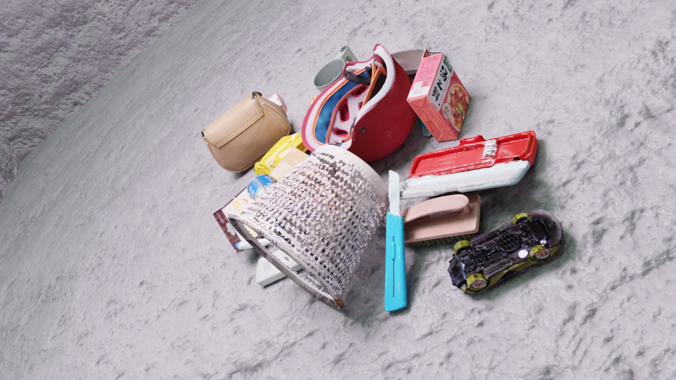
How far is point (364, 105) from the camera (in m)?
0.85
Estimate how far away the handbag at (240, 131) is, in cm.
118.0
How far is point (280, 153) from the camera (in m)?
1.07
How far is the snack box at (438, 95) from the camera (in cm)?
84.5
